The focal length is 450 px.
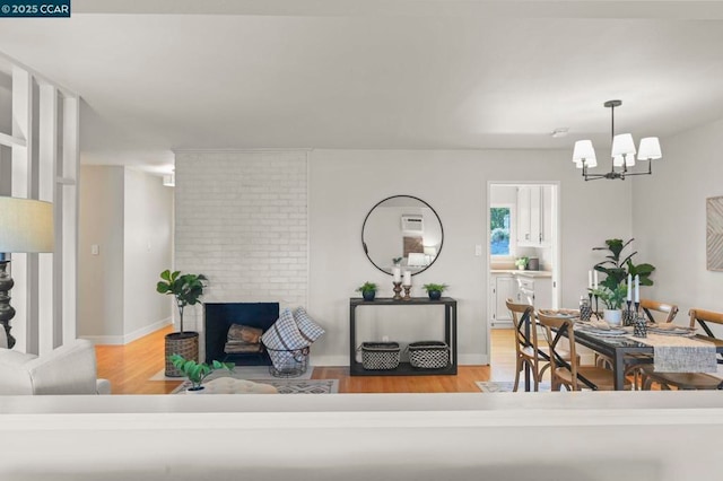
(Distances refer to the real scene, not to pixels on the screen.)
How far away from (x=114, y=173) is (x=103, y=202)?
0.44 metres

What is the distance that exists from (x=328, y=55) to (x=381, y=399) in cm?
194

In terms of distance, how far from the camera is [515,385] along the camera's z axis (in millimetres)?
3912

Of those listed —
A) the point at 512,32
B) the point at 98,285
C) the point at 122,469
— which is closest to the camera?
the point at 122,469

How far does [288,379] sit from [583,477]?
3.55m

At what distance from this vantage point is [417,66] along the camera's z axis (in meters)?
2.71

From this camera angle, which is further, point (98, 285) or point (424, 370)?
point (98, 285)

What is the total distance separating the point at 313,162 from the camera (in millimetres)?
5180

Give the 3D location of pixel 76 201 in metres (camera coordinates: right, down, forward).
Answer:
(-2.06, -0.28, 3.24)

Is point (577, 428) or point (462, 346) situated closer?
point (577, 428)

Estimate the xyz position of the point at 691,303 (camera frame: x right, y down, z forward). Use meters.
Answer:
(3.18, 0.60, 4.32)

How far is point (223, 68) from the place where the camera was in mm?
2746

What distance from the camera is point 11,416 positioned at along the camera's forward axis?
129 cm

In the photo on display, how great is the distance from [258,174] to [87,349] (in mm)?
3510

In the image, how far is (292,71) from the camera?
280 cm

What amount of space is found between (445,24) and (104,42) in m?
1.78

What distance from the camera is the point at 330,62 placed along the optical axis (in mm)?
2658

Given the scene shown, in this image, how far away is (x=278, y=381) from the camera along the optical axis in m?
4.54

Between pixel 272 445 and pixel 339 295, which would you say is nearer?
pixel 272 445

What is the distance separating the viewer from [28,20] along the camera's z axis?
2121 mm

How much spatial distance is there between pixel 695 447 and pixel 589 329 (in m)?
1.95

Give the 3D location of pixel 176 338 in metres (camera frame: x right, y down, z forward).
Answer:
(-1.98, 1.05, 4.81)

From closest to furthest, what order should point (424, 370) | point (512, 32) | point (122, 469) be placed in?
point (122, 469) → point (512, 32) → point (424, 370)
